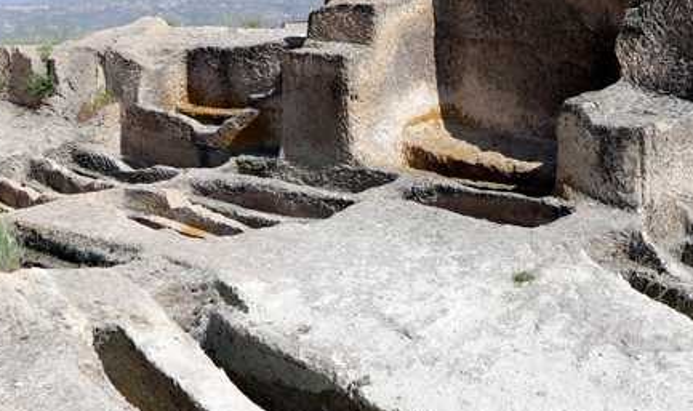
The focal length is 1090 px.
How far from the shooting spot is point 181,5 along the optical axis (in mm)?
52634

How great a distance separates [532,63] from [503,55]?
254mm

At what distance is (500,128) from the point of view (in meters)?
8.24

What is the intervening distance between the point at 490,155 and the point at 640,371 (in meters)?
3.63

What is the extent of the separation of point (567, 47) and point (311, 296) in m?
3.33

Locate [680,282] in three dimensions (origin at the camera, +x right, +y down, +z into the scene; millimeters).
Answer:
(1731, 398, 5540)

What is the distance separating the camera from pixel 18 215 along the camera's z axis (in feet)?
23.1

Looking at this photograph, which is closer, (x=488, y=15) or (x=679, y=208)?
(x=679, y=208)

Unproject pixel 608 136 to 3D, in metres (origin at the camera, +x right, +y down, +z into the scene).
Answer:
(1.52, -0.40, 6.22)

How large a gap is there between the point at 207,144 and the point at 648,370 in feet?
17.8

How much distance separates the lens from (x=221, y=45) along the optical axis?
401 inches

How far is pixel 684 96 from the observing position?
6638 mm

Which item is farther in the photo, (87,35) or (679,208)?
(87,35)

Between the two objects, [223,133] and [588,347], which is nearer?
[588,347]

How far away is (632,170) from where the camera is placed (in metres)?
6.17

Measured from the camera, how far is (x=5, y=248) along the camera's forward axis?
6.12 metres

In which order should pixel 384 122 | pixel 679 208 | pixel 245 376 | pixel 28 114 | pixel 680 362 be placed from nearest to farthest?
pixel 680 362
pixel 245 376
pixel 679 208
pixel 384 122
pixel 28 114

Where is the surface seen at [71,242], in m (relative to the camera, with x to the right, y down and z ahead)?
(-1.64, 0.22, 6.59)

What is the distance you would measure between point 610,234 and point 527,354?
58.5 inches

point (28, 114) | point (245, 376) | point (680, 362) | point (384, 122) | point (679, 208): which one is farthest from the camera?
point (28, 114)

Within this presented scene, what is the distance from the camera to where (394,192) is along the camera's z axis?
23.8ft

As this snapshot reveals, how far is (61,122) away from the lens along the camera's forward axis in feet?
34.3

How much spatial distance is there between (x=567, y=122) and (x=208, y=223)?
2449 mm
